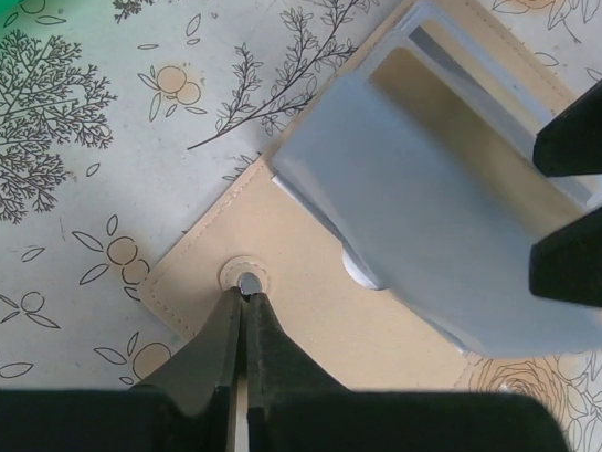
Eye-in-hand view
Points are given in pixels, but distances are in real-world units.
[request] Between the spot at (520, 177) and the spot at (513, 13), how far is it?
[reply] Estimated: 7.1 cm.
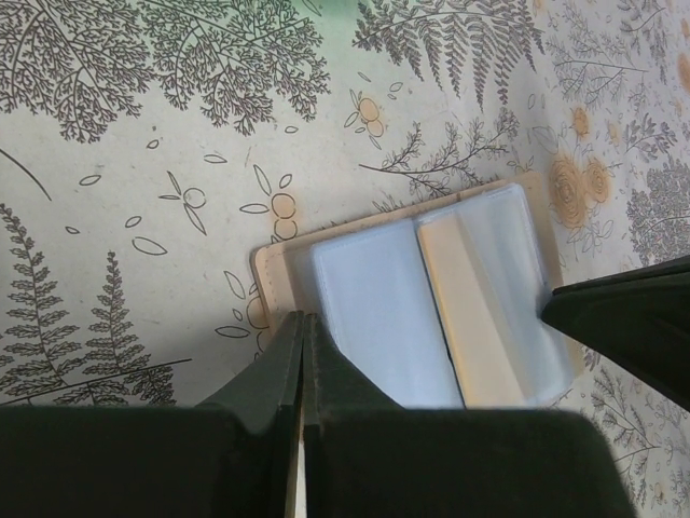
[request] Between the spot at (21, 21) and the spot at (267, 112), how far is it?
[reply] Estimated: 7.4 cm.
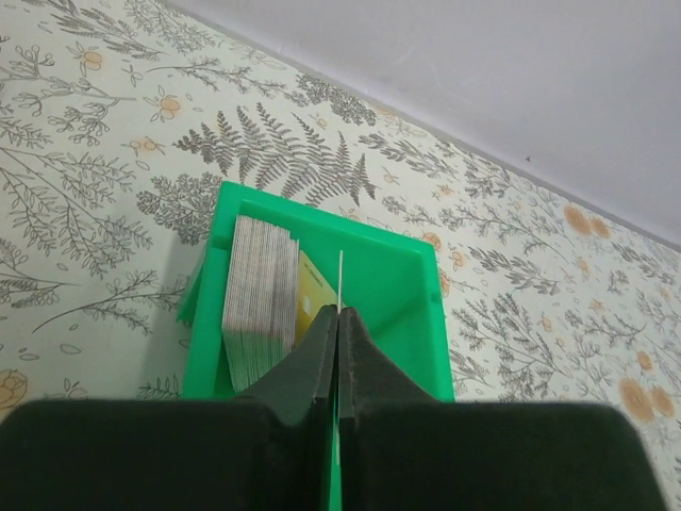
[request] Between the spot at (250, 145) and the spot at (212, 48), how far is it?
[reply] Estimated: 10.2 cm.
